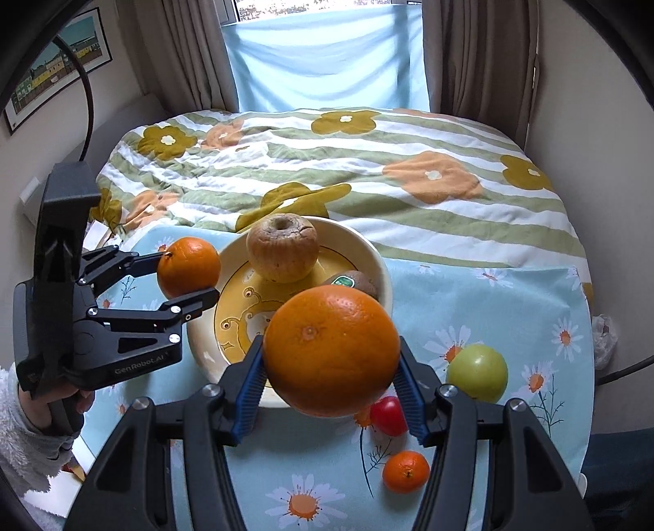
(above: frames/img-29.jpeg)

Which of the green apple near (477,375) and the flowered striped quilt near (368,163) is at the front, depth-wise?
The green apple.
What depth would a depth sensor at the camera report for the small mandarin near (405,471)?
13.4 centimeters.
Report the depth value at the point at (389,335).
9.2 centimeters.
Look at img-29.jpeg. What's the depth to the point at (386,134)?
77.4 centimeters.
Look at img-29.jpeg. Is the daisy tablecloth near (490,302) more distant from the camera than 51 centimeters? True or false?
False.
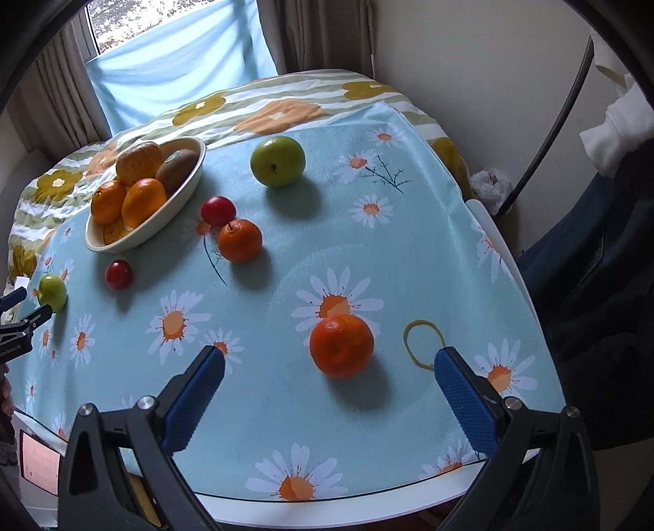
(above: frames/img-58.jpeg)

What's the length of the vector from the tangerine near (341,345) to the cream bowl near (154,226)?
21.4 centimeters.
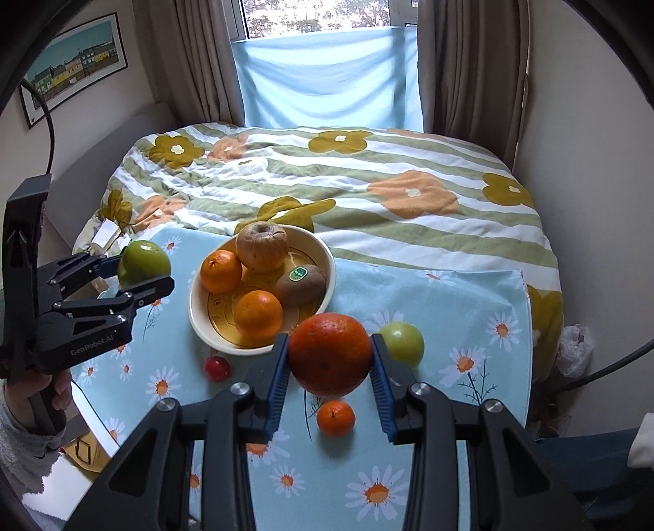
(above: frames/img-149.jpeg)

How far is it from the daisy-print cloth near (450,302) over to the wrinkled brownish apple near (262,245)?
24.9 centimeters.
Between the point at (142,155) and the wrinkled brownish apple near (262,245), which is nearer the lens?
The wrinkled brownish apple near (262,245).
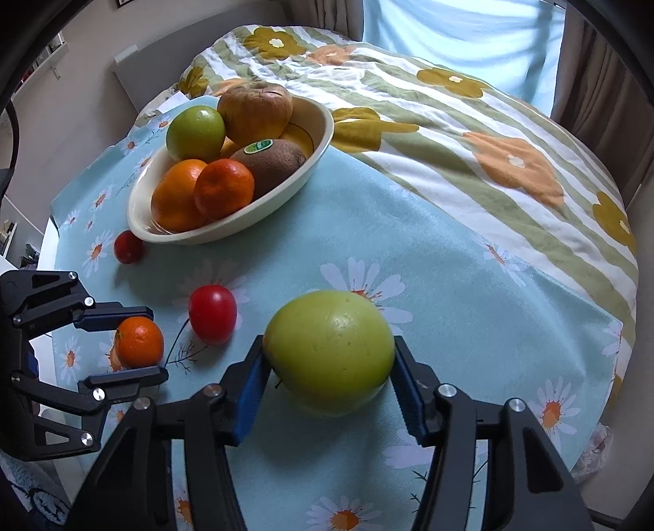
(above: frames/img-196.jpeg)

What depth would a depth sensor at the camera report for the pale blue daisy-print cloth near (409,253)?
15.4 centimeters.
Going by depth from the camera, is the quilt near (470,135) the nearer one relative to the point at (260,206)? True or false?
False.
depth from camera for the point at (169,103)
70.3 centimeters.
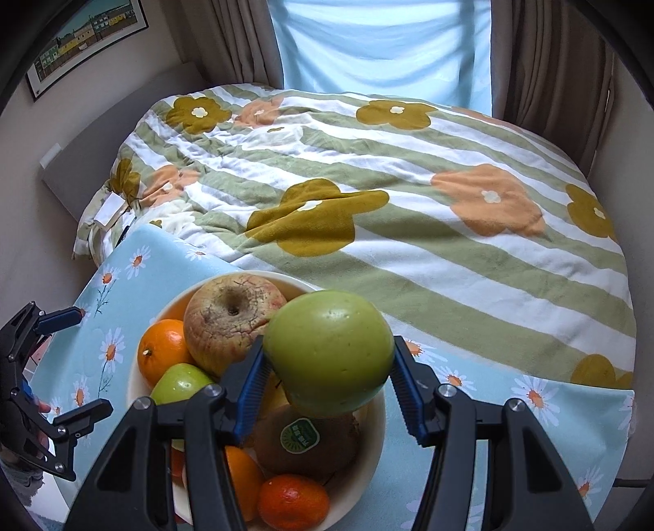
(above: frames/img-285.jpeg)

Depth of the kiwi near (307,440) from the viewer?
11.1 centimeters.
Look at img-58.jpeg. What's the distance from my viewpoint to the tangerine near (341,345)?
13.7 centimeters.
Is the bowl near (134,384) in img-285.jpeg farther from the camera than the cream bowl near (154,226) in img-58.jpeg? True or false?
False.
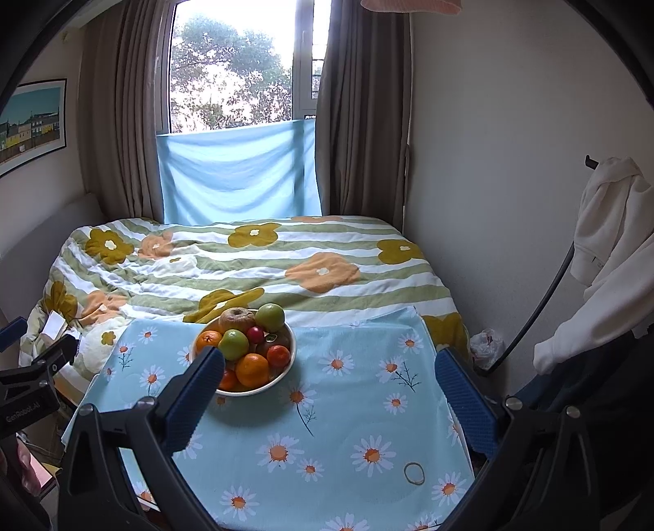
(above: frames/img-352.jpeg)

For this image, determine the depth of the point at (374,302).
83.7 centimeters.
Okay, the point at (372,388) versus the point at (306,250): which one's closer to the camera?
The point at (372,388).
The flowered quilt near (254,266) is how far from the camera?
102.8 centimeters.
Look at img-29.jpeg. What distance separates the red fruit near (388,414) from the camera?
16.7 centimeters.
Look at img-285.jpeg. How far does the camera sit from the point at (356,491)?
9.8 centimeters.
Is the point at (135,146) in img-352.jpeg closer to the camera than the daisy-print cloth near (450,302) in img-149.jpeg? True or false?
False.
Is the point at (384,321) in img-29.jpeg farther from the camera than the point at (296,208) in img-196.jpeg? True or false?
False.
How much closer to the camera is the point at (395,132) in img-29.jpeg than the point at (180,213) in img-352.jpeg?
75.9 centimeters.
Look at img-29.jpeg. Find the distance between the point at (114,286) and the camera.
30.6 centimeters.
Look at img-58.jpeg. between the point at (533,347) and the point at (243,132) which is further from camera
The point at (243,132).
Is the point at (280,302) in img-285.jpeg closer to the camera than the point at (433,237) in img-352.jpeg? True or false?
True.
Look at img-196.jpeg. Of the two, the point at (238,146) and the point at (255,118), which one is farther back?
The point at (238,146).
